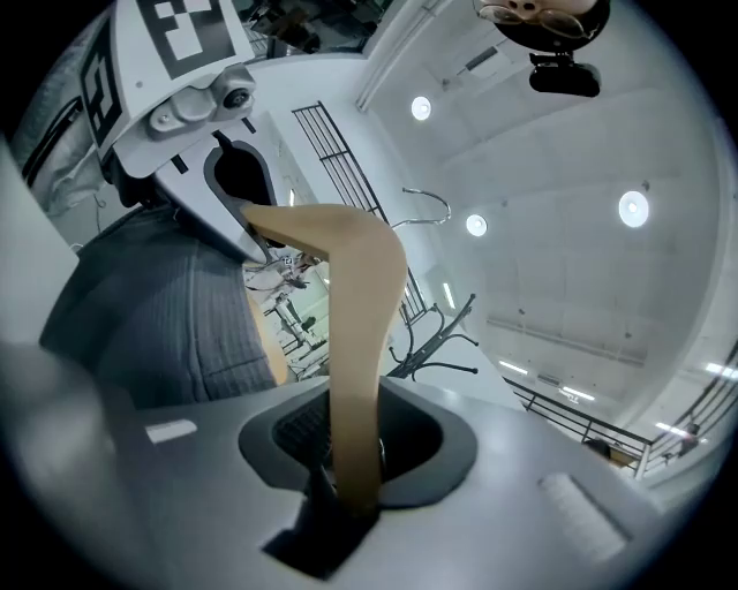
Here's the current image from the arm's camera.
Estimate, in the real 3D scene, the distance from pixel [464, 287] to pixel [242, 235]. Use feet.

19.3 ft

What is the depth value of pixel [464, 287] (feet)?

16.6 ft

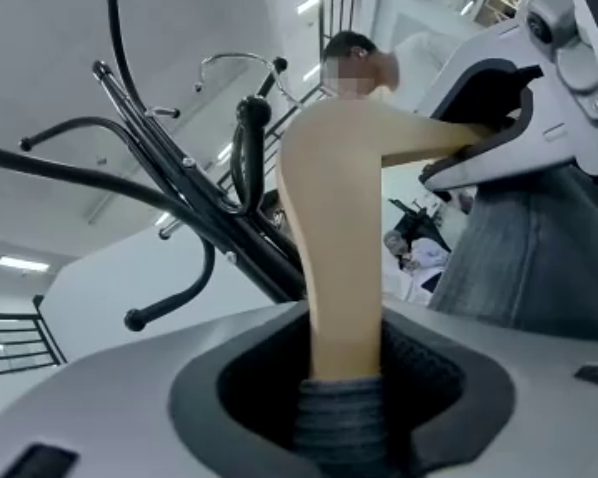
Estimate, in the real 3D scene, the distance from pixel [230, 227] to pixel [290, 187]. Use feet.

0.5 ft

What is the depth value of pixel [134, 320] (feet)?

0.7 ft

